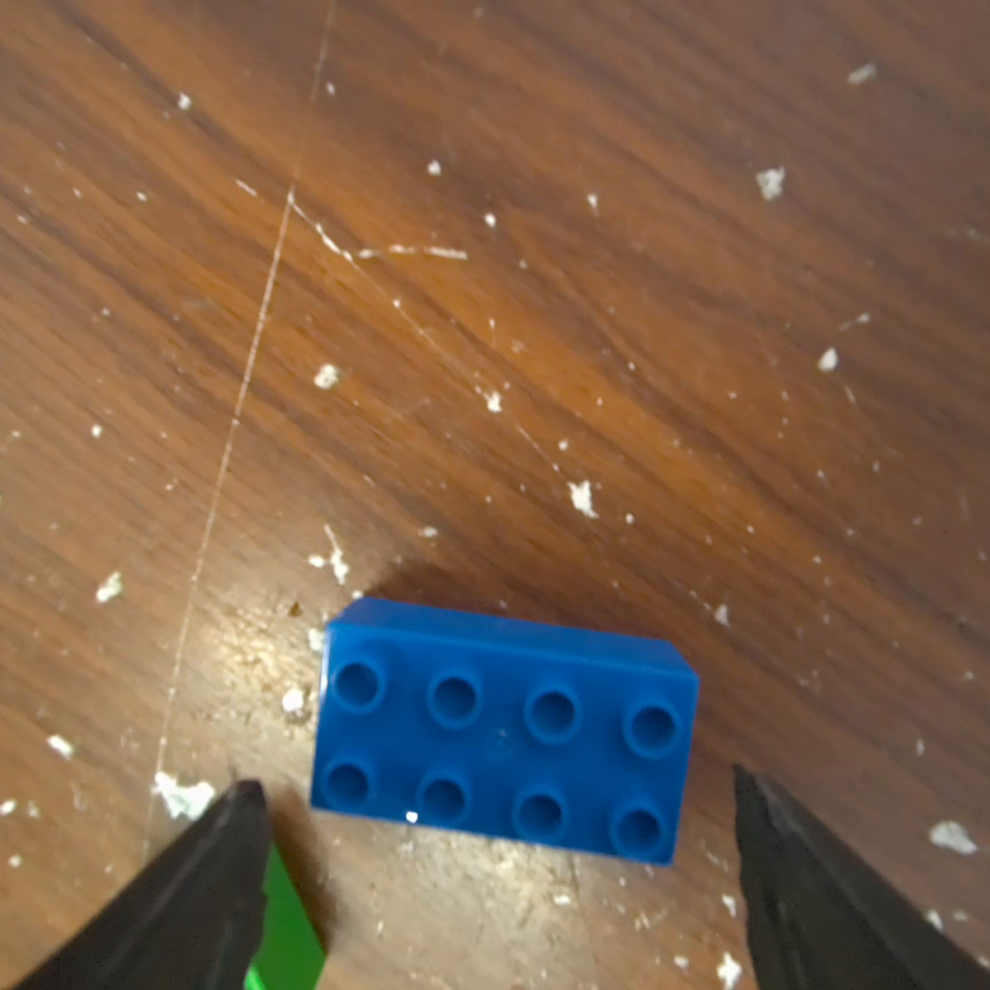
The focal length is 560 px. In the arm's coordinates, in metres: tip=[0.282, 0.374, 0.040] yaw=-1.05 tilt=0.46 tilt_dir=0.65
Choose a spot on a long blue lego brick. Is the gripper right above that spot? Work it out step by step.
Long blue lego brick: at (493, 727)
Where the gripper would land: (487, 816)
Gap right in the image ≈ 0.002 m
Gap up in the image ≈ 0.015 m
Image right, in the arm's axes = (cos(yaw), sin(yaw)) = (cos(-1.05), sin(-1.05)) = (0.498, -0.867)
Image up, in the arm's axes = (-sin(yaw), cos(yaw)) = (0.867, 0.498)
Move = gap right * image right + gap up * image up = 0.002 * (0.498, -0.867) + 0.015 * (0.867, 0.498) = (0.014, 0.006) m
New position = tip + move = (0.282, 0.374) + (0.014, 0.006) = (0.296, 0.380) m
Distance to move = sqrt(0.014^2 + 0.006^2) = 0.015 m
Lined up (within 0.02 m)? 0.015 < 0.02, so yes
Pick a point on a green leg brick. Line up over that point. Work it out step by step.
Green leg brick: at (295, 957)
Where the gripper would land: (487, 816)
Gap right in the image ≈ -0.037 m
Gap up in the image ≈ -0.033 m
Image right, in the arm's axes = (cos(yaw), sin(yaw)) = (cos(-1.05), sin(-1.05)) = (0.498, -0.867)
Image up, in the arm's axes = (-sin(yaw), cos(yaw)) = (0.867, 0.498)
Move = gap right * image right + gap up * image up = -0.037 * (0.498, -0.867) + (-0.033) * (0.867, 0.498) = (-0.047, 0.016) m
New position = tip + move = (0.282, 0.374) + (-0.047, 0.016) = (0.235, 0.390) m
Distance to move = sqrt((-0.047)^2 + 0.016^2) = 0.050 m
Already lined up (within 0.02 m)? 0.050 >= 0.02, so no
